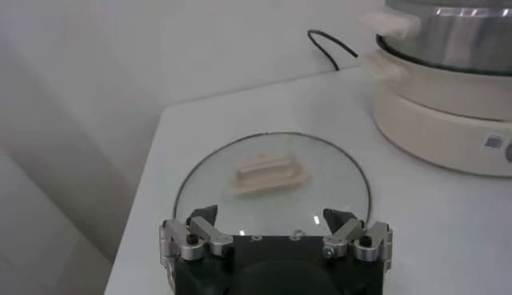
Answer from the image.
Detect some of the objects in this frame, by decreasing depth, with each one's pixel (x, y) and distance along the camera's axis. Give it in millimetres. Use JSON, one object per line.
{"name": "glass pot lid", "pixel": [280, 183], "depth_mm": 357}
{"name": "white electric cooker", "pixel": [443, 69], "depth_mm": 303}
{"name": "metal steamer pot", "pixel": [468, 36], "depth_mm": 276}

